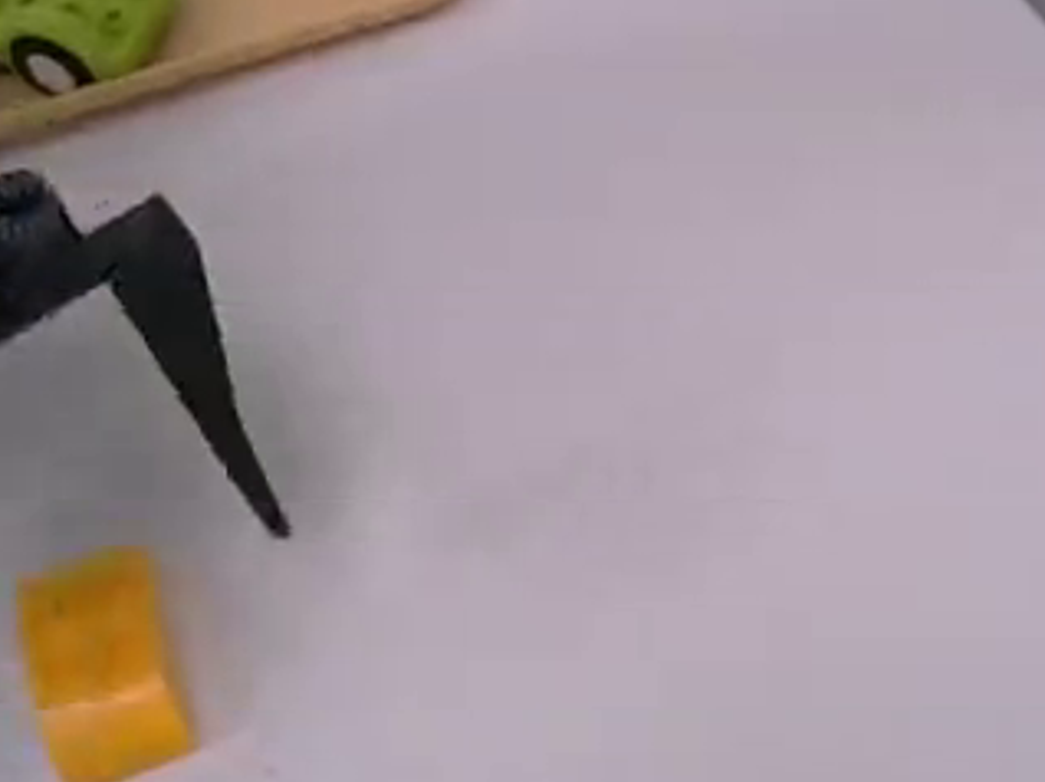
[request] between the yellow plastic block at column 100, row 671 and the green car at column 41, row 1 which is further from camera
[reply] The green car.
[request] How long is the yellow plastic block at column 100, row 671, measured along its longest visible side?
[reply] Roughly 0.057 meters.
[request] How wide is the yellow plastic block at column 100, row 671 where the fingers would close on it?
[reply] Roughly 0.034 meters.
